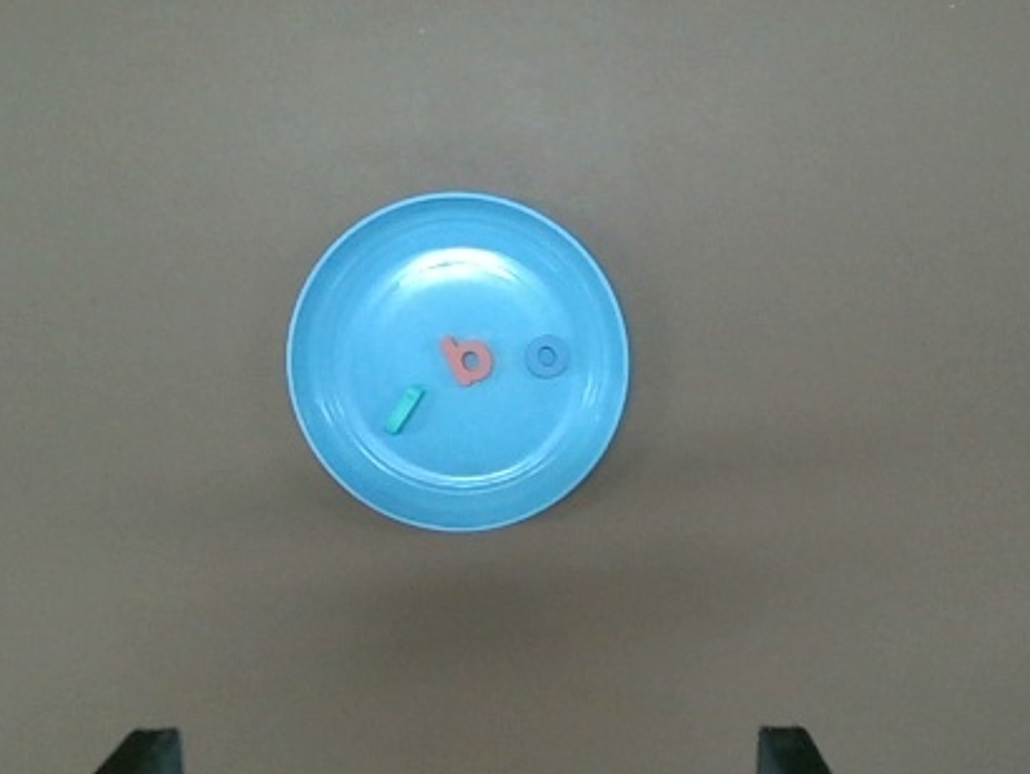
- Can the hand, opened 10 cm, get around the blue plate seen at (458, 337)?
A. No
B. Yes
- A
